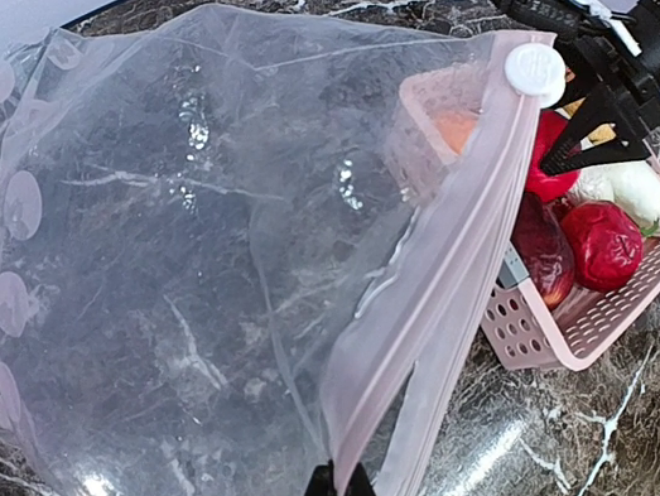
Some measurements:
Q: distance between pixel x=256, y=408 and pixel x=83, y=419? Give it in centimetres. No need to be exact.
11 cm.
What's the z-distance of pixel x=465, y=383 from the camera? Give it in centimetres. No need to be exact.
28 cm.
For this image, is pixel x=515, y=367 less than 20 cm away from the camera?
No.
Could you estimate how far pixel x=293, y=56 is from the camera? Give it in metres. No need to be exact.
0.35 m.
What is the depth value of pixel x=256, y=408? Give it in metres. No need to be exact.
0.25 m.
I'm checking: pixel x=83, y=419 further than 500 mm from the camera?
No.
